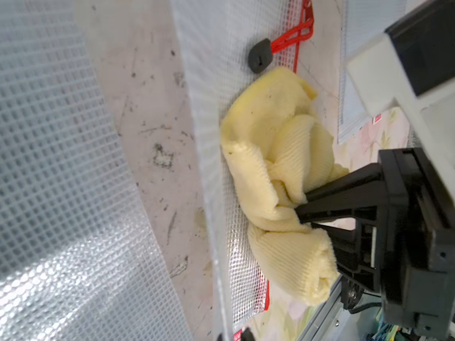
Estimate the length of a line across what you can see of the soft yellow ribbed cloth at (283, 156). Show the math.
Physical span ≈ 13.3 cm
Edge pixels: (261, 77), (325, 300)
Apparent span = √((325 - 261)² + (300 - 77)²) = 232 px
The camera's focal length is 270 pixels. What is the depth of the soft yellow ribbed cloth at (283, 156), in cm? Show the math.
Distance from the camera = focal length × physical span / apparent span = 270 × 13.3 / 232 = 15.5 cm
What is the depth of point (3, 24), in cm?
8.0
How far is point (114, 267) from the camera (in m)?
0.13
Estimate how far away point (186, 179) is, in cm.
14.6
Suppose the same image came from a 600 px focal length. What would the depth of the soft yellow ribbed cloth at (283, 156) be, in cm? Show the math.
Distance from the camera = focal length × physical span / apparent span = 600 × 13.3 / 232 = 34.4 cm
